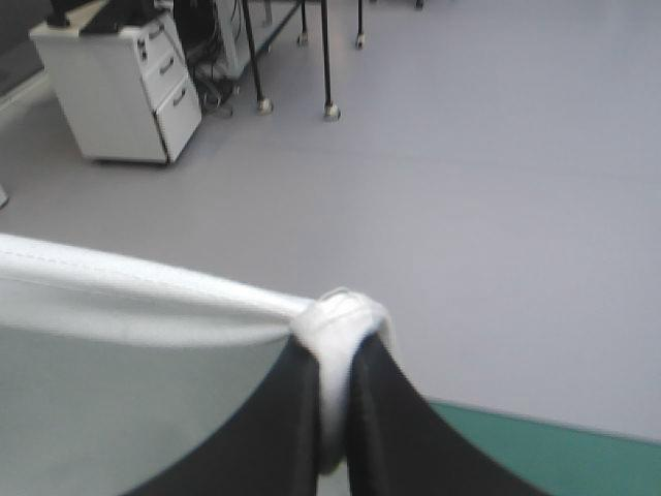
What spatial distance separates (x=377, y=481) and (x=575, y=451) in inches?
17.99

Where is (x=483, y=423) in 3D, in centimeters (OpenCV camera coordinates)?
(14.0, 18.0, 46.5)

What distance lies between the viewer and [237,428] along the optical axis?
0.075 meters

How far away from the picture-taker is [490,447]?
0.450 meters

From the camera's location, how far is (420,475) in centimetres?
6.3

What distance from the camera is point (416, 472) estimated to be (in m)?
0.064

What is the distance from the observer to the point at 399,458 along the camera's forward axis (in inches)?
2.67

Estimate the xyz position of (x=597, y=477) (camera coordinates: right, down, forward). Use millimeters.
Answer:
(219, 207, 420)

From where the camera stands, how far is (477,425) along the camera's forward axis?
18.23 inches

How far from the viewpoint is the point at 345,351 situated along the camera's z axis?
0.334 feet

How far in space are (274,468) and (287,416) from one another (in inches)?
0.58

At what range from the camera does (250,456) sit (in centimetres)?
6.8

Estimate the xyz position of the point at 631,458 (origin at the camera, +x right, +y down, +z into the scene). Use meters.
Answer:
(0.253, 0.196, 0.431)

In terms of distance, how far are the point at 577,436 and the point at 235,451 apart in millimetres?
471

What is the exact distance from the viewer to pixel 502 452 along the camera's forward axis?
442mm
